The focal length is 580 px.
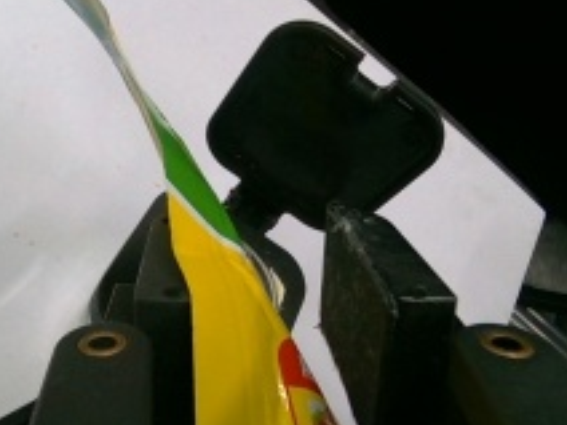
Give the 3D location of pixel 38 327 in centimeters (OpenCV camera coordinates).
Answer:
(-11.6, 5.4, 26.0)

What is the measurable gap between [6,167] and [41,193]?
0.023 metres

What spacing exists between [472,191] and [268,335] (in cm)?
40.8

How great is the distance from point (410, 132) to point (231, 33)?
24.8 cm

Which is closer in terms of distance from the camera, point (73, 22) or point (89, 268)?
point (89, 268)

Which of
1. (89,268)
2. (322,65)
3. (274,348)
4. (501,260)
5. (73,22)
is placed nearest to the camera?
(274,348)

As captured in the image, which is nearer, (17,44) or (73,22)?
(17,44)

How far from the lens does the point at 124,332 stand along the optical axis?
0.075 metres

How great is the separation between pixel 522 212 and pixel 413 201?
0.113 metres

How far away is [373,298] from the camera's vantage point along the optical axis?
0.286ft

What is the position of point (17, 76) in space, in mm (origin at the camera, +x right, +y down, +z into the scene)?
(-150, -77, 315)

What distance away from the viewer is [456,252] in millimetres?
428

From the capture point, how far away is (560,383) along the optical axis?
7.1cm

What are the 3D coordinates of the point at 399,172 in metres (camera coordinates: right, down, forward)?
(0.041, -0.014, 0.219)

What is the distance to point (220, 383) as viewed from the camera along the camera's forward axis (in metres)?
0.078

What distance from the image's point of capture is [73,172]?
306 millimetres

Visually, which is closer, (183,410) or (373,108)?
(183,410)

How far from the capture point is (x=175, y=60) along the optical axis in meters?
0.381

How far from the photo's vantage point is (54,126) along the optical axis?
1.027ft

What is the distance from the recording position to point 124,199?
0.315 metres

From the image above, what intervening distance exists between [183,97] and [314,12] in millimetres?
164

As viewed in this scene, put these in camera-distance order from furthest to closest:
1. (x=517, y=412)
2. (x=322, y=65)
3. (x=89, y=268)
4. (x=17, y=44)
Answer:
(x=17, y=44), (x=89, y=268), (x=322, y=65), (x=517, y=412)
